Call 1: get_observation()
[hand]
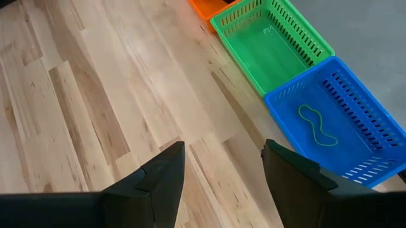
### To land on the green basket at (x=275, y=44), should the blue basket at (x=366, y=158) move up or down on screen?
up

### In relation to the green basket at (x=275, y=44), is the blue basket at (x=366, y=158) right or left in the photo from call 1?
right

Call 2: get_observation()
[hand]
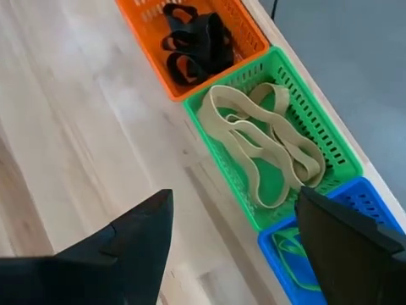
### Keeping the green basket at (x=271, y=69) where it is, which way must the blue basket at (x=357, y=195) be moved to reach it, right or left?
left

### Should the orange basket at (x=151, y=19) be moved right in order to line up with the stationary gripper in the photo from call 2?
yes

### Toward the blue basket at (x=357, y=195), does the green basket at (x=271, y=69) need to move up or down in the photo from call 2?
down

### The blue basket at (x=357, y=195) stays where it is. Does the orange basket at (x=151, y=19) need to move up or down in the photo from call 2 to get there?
down

